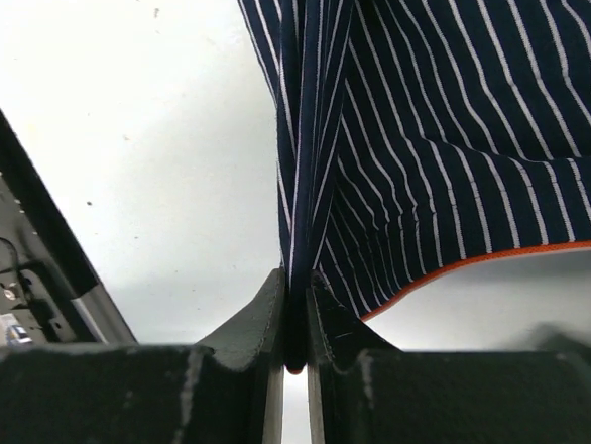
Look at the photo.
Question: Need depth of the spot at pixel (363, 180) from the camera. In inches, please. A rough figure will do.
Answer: 6 inches

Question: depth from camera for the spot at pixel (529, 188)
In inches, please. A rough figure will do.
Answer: 5 inches

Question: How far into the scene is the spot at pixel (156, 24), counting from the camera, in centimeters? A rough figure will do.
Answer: 17 centimeters

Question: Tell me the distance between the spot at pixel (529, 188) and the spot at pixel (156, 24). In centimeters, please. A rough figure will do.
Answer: 16 centimeters

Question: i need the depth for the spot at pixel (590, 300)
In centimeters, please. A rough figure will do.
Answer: 15 centimeters

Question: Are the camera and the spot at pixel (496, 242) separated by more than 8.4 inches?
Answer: nope

